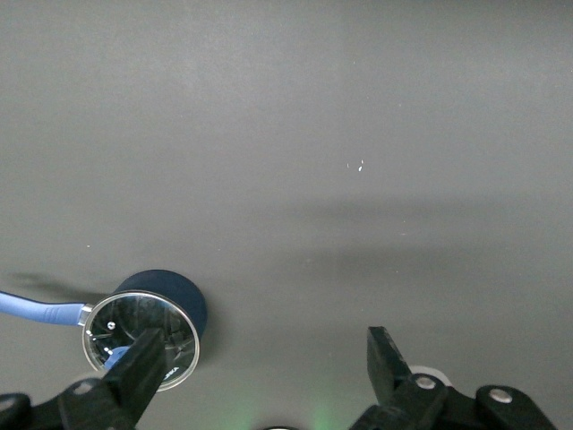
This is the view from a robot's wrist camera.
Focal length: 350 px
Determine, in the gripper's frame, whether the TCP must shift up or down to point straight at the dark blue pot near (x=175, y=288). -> It's down.
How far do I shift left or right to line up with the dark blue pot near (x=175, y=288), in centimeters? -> My estimate is 16.8 cm to the left.
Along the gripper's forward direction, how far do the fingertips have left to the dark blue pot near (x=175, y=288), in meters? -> 0.369 m from the fingertips.
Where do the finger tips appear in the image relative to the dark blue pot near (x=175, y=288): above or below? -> In the image, the finger tips are below the dark blue pot near (x=175, y=288).
